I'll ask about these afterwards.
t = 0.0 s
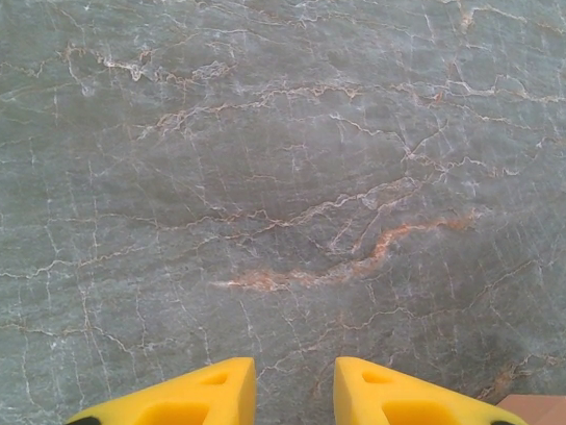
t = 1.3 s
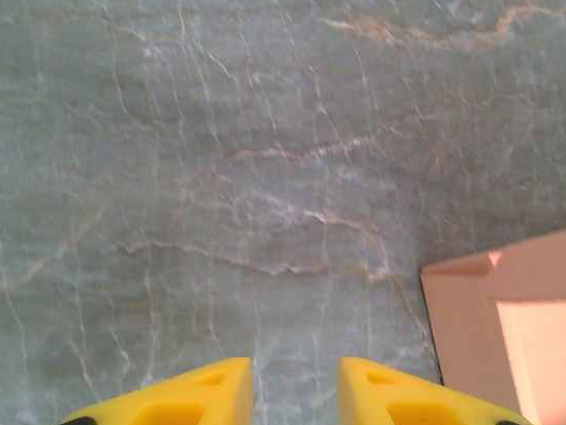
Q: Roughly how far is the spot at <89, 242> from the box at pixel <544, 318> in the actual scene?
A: Roughly 0.196 meters.
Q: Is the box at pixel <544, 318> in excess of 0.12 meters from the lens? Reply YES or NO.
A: YES.
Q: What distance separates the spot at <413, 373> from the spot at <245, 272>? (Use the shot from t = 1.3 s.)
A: Roughly 0.082 meters.
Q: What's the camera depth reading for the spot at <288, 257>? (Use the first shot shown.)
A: Roughly 0.216 meters.
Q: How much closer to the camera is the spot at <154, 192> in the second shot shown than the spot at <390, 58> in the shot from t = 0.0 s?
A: 0.139 meters.
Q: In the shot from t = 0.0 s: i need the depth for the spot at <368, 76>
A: Roughly 0.265 meters.
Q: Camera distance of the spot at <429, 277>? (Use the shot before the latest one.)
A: Roughly 0.243 meters.
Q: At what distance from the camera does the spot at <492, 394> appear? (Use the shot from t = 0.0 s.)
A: Roughly 0.239 meters.
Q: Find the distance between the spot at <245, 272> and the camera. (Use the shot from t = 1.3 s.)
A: Roughly 0.145 meters.
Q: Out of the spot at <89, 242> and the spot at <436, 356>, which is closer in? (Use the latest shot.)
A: The spot at <89, 242>.
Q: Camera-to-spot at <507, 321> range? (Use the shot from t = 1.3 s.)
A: Roughly 0.137 meters.
